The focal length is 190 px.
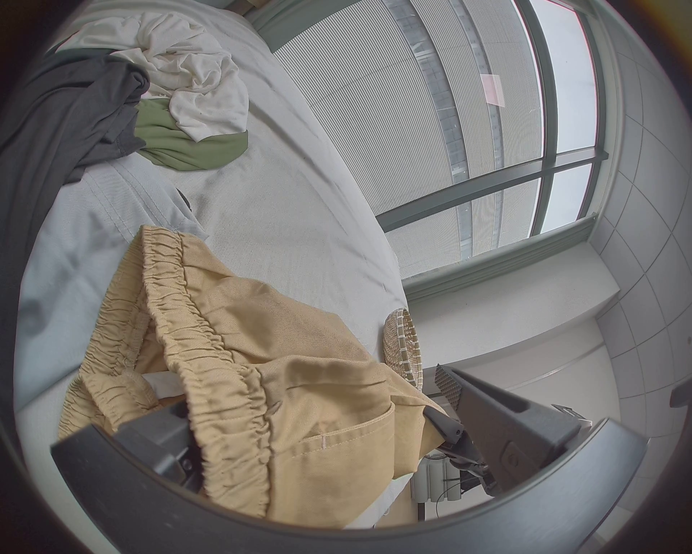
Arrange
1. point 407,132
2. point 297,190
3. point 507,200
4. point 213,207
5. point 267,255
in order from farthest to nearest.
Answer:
point 507,200, point 407,132, point 297,190, point 267,255, point 213,207

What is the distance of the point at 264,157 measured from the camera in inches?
11.33

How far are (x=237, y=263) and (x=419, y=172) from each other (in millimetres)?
1388

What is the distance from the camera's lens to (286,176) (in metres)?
0.341

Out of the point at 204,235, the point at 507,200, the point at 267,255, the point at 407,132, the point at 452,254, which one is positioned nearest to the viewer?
the point at 204,235

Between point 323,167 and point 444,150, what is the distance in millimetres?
1023

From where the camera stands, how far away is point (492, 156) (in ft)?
3.346

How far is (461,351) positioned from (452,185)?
1.561 meters

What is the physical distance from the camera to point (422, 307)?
80.46 inches

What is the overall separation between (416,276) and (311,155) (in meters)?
1.646

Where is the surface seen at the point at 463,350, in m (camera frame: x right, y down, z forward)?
(1.191, 0.745, 1.645)

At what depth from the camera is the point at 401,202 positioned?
4.544 ft

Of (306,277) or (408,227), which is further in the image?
(408,227)

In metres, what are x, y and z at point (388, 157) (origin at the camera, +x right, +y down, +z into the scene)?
(0.276, -0.791, 1.091)

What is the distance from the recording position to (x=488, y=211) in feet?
4.272

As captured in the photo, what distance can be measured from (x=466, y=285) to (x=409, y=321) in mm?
1605

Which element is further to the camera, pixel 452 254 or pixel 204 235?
pixel 452 254

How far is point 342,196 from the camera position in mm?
652

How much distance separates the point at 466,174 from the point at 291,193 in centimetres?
145.5

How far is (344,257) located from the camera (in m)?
0.487

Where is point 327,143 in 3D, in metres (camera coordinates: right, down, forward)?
(-0.089, -0.626, 0.761)

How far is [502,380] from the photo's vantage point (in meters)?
1.717

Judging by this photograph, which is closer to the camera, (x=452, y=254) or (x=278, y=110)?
(x=278, y=110)
